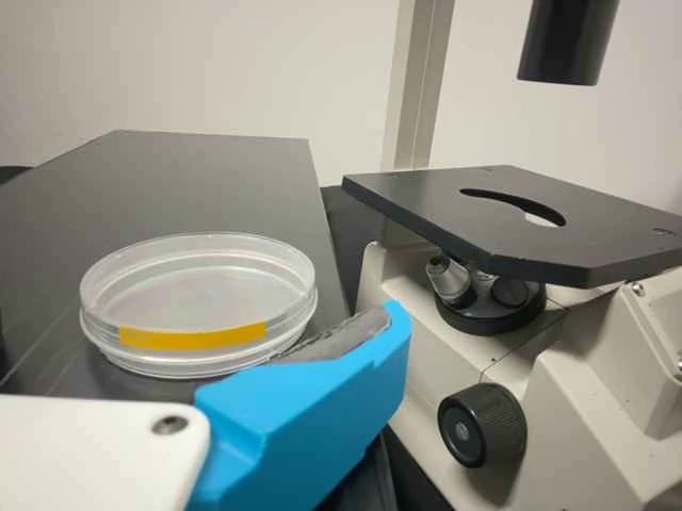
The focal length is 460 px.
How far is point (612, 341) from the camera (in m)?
0.233
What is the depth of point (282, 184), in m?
0.388
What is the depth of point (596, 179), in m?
0.904
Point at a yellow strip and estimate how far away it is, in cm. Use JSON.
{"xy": [193, 336], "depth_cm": 14.9}
